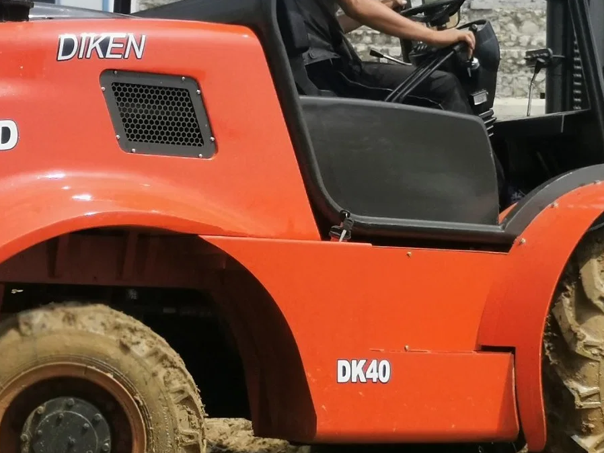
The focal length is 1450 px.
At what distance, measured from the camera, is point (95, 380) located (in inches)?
182

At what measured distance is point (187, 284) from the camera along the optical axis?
5011 millimetres

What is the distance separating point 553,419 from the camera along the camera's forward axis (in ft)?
17.6

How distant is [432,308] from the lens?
5152 mm

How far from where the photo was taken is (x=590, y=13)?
236 inches

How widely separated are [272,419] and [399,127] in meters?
1.13

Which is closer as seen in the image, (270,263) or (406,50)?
(270,263)

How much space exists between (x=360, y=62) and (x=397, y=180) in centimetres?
58

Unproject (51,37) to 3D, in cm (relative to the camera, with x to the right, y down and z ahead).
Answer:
(-81, -61, 473)

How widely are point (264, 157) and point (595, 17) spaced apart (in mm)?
2002

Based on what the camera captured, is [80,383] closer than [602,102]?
Yes

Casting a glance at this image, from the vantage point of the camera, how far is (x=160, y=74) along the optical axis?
484 cm

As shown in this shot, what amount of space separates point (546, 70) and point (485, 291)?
164 centimetres

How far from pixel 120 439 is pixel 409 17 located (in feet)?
7.42

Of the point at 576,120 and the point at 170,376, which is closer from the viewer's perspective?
the point at 170,376

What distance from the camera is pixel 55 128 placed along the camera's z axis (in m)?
4.64

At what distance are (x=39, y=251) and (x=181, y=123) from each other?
2.06 ft

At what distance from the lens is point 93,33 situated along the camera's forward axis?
4770mm

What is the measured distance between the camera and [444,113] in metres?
5.29

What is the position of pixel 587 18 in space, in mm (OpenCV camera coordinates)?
(1101, -803, 5523)

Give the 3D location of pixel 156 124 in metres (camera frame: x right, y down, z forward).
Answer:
(-0.48, -0.34, 4.82)
